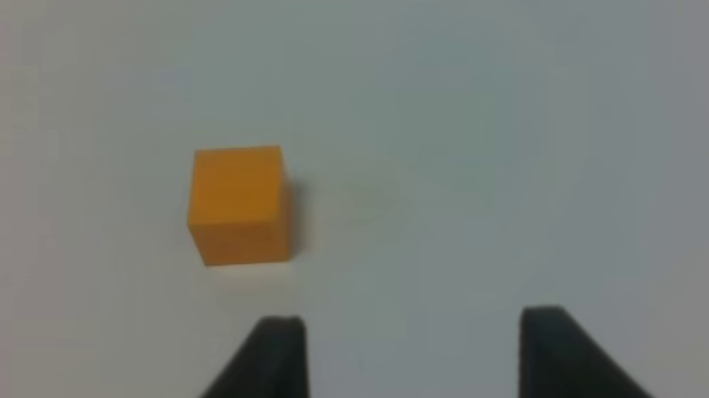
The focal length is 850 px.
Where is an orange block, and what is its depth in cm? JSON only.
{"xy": [242, 203], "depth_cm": 37.4}
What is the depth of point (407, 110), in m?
0.46
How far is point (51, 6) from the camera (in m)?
0.52
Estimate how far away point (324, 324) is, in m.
0.38
